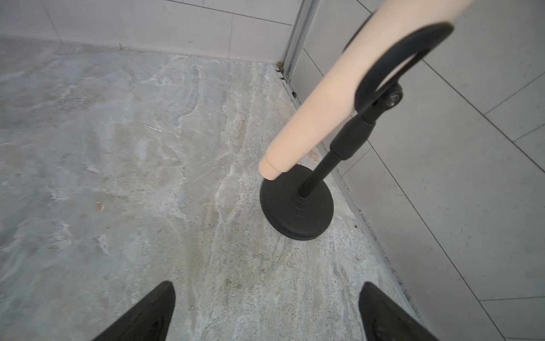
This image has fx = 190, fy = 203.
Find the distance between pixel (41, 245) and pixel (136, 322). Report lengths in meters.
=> 0.212 meters or so.
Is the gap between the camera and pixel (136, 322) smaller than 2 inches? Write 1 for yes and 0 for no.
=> 0
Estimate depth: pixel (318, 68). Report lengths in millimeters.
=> 431 millimeters from the camera.
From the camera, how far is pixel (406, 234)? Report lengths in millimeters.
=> Roughly 302 millimeters from the viewpoint.
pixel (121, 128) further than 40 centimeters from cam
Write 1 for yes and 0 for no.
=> 0
